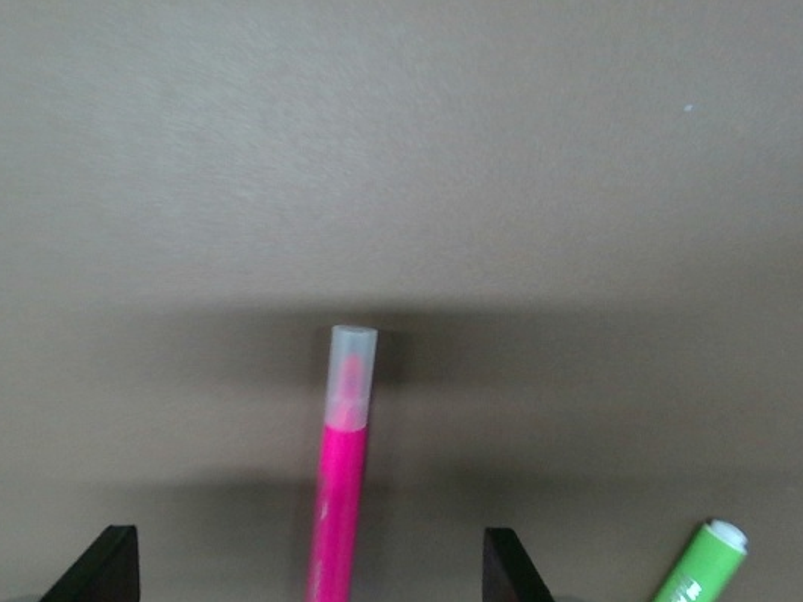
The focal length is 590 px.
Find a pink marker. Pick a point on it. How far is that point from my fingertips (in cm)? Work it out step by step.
Where the fingertips would meet: at (312, 541), depth ≈ 16.4 cm
Pink marker: at (342, 515), depth ≈ 21.1 cm
Ahead = object depth − fingertip depth = 21.1 − 16.4 = 4.7 cm
Right of the fingertips ≈ 0.8 cm
Down from the fingertips ≈ 0.8 cm
Distance = √(ahead² + right² + down²) = √(4.7² + 0.8² + 0.8²) = 4.8 cm
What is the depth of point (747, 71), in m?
0.202
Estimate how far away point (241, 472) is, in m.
0.223
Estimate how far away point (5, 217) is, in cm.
20.5
